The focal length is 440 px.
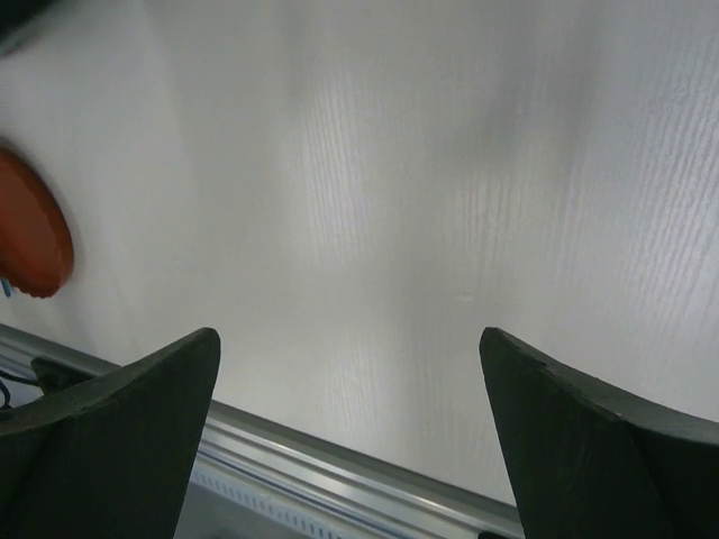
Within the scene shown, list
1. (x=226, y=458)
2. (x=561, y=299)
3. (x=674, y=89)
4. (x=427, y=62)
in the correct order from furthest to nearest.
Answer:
(x=226, y=458) > (x=561, y=299) > (x=427, y=62) > (x=674, y=89)

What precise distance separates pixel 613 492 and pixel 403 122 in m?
0.204

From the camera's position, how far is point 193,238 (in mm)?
355

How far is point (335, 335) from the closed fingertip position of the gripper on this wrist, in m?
0.187

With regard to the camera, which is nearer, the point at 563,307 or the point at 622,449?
the point at 622,449

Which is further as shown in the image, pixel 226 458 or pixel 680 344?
pixel 226 458

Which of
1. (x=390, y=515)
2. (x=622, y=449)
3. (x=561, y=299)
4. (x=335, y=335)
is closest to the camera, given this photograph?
(x=622, y=449)

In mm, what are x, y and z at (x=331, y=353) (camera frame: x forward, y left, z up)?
(344, 21, -62)

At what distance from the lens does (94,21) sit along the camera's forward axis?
0.302 meters

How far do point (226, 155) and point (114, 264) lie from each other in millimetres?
205

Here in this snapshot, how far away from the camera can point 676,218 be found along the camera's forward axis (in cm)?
20.3

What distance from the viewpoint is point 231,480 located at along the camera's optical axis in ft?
1.644

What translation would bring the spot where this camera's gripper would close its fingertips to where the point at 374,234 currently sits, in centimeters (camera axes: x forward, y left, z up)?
(12.9, -1.3, 4.5)

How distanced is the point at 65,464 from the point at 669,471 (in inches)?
3.59

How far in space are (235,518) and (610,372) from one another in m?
0.483

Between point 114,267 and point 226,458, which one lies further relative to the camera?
point 226,458

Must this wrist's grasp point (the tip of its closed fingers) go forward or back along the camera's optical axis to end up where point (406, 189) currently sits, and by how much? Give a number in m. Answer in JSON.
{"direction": "forward", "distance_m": 0.107}

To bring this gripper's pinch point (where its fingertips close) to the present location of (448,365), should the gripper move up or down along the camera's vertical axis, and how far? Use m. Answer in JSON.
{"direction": "down", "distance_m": 0.043}

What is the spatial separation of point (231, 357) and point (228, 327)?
3.6 cm

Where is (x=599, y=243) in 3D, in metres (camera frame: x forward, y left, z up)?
(0.222, -0.122, 0.015)

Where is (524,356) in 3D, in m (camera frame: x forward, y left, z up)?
(0.114, -0.043, -0.022)

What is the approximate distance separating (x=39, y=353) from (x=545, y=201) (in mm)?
659

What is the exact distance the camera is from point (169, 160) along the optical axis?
32.9 cm

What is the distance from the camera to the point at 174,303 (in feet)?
1.338

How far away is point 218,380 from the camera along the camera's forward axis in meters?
0.433

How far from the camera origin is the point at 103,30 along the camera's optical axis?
30.2 cm

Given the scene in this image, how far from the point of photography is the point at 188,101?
296 millimetres
